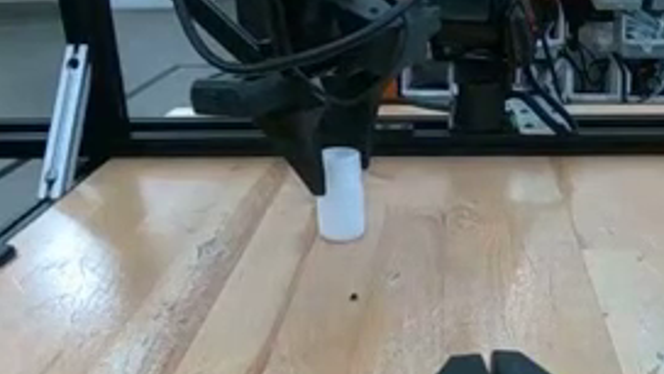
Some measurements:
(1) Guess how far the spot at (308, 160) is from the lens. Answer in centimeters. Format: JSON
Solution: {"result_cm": 53.0}
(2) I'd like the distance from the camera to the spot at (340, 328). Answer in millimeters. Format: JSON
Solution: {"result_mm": 458}
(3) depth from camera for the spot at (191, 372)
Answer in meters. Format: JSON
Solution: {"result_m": 0.424}
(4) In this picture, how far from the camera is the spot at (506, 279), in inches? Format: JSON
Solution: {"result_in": 19.8}
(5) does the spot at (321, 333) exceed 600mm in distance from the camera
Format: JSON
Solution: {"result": false}
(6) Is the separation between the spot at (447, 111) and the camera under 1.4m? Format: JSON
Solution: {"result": true}
